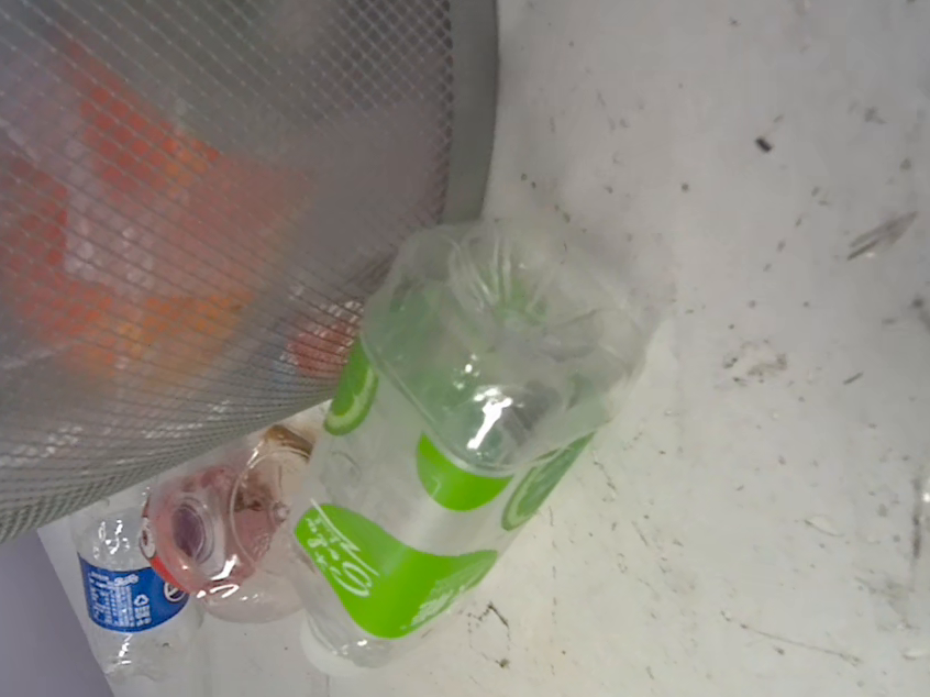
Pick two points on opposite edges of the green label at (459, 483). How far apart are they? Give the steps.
Actual size ~ 1.9 cm
Opposite edges: (417, 461), (491, 500)
Size in pixels = sqrt((491 - 417)**2 + (500 - 461)**2) = 84 px
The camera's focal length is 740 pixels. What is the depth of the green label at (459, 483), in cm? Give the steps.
Depth = focal length * actual size / size in pixels = 740 * 1.9 / 84 = 16.7 cm
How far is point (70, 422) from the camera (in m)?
0.152
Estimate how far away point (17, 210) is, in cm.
12.5
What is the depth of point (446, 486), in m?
0.167
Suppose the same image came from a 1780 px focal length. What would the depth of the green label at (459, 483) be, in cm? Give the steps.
Depth = focal length * actual size / size in pixels = 1780 * 1.9 / 84 = 40.3 cm
